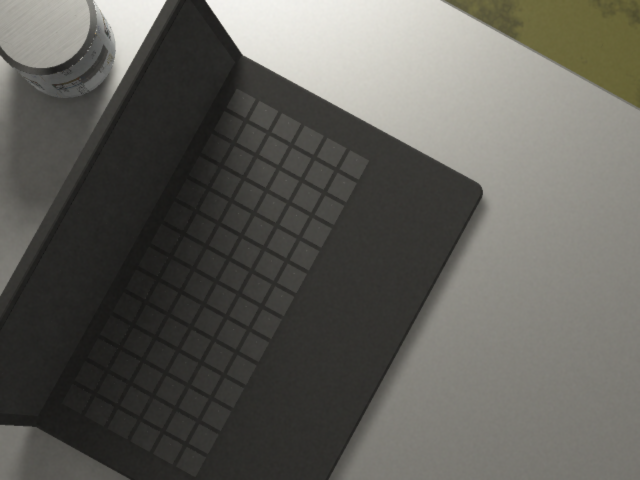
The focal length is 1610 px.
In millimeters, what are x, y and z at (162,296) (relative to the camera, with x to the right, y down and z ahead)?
(-115, 41, 1177)

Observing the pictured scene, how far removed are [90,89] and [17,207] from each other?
0.103 meters

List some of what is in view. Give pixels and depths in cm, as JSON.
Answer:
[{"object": "laptop", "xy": [222, 270], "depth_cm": 118.0}]

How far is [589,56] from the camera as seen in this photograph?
2051 millimetres

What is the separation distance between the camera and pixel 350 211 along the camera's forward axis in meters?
1.183

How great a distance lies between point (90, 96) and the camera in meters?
1.200

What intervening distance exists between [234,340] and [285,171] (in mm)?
129

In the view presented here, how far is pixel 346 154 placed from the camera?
1.185 m

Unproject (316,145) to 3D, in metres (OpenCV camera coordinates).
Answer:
(-0.003, -0.069, 1.185)

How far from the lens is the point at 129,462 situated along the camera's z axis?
1171mm

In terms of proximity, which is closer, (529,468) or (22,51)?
(22,51)

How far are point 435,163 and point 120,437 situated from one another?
30.5 cm

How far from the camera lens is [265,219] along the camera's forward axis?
1182mm

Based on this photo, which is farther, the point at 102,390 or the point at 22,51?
the point at 102,390

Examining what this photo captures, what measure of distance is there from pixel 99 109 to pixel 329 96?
0.562ft

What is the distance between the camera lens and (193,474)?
46.02 inches

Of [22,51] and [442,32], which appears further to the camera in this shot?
[442,32]

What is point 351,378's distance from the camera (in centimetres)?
117.5
